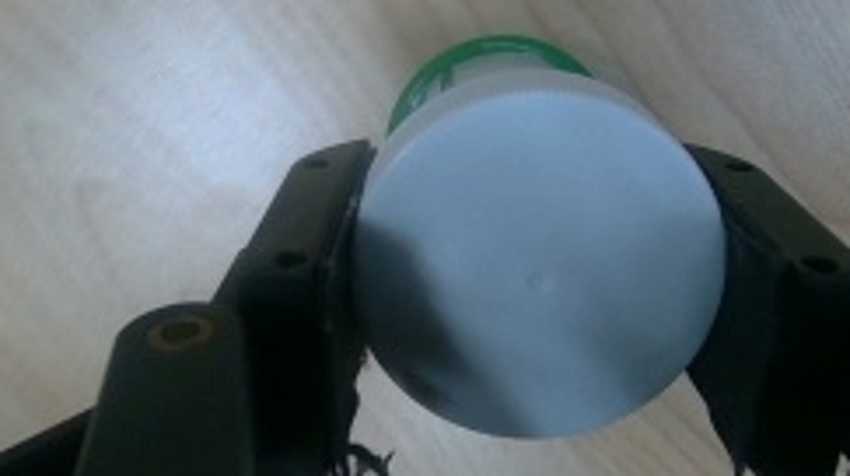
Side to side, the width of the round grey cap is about 1.6 inches.
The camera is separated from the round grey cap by 3.1 inches.
